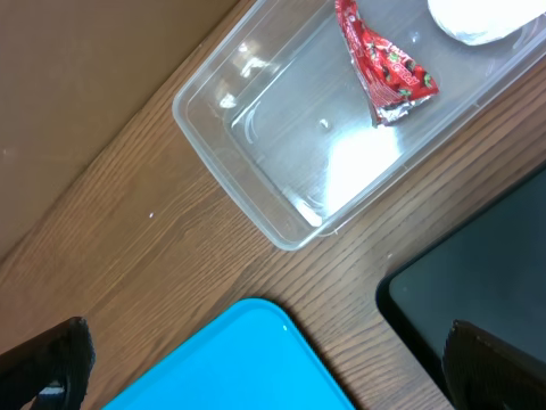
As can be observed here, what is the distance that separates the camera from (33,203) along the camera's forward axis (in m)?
0.500

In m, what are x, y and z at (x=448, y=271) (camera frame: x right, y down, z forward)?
(0.174, 0.066, 0.367)

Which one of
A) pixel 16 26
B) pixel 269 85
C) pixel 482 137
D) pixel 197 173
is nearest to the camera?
pixel 16 26

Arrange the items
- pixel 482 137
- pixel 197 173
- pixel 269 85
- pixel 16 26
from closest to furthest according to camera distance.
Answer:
pixel 16 26 < pixel 482 137 < pixel 269 85 < pixel 197 173

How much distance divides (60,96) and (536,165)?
18.88 inches

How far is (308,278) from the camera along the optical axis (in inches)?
16.28

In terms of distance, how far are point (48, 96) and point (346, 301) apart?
380 mm

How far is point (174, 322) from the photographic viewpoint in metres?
0.470

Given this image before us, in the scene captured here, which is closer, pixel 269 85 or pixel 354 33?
pixel 354 33

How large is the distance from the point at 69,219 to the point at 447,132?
1.644ft

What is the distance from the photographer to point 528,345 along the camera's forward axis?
1.130 ft

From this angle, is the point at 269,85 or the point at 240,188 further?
the point at 269,85

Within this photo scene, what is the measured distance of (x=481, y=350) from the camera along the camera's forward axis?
0.080 metres

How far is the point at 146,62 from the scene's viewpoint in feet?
1.392

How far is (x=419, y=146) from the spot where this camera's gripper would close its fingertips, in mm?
274

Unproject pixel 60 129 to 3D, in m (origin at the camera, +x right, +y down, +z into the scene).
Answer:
(-0.247, -0.088, 0.423)

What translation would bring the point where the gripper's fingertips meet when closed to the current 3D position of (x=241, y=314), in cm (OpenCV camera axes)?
(-3.5, 9.5, 34.1)

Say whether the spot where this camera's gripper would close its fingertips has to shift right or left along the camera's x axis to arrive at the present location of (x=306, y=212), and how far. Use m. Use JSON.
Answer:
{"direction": "right", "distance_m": 0.039}

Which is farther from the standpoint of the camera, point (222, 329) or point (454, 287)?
point (222, 329)

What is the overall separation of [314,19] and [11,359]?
1.390ft

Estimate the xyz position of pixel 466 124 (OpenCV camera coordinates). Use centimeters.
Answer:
(19.2, -7.9, 36.5)

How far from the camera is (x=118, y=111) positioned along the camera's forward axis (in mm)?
461

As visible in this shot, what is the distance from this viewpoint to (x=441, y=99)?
368 mm

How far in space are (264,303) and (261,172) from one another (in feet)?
0.494

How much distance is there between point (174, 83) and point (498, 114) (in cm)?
36.8

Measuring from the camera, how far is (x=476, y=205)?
1.188ft

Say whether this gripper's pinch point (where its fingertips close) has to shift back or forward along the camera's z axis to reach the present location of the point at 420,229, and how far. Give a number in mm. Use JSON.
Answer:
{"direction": "forward", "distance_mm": 283}
